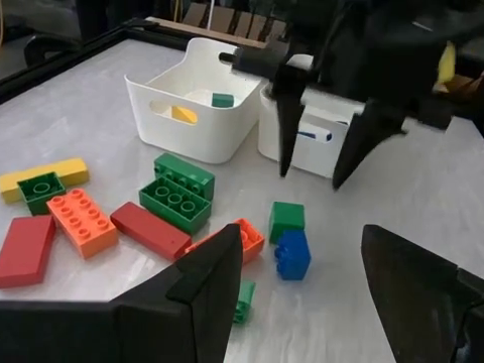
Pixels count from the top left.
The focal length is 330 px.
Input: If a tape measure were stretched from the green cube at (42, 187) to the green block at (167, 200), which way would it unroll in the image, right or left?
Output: right
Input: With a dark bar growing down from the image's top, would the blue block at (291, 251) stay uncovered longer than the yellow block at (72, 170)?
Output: yes
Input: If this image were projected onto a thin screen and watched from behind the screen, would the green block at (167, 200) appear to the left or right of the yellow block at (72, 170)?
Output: left
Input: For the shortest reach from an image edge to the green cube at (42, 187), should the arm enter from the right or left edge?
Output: left
